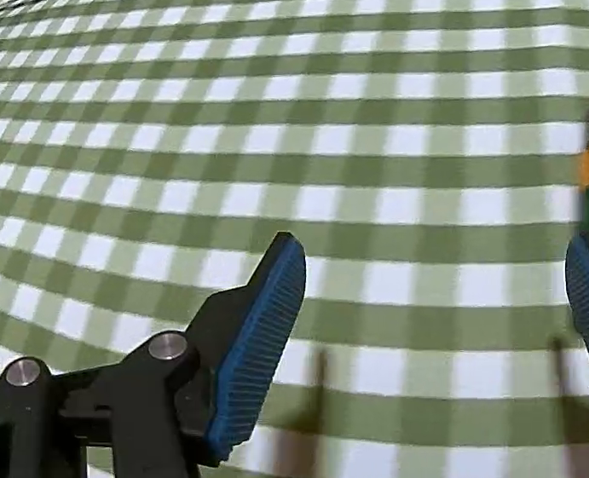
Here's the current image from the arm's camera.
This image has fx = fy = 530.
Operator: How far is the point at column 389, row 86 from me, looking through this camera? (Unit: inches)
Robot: 8.3 inches.
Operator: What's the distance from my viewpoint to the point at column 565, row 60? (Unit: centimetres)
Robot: 19.2 centimetres.
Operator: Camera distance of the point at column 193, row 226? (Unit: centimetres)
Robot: 20.3 centimetres.
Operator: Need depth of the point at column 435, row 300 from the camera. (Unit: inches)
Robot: 6.4 inches.
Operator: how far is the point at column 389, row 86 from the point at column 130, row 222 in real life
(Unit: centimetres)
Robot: 12.3 centimetres.
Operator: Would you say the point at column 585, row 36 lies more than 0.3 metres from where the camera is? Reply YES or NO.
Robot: NO.
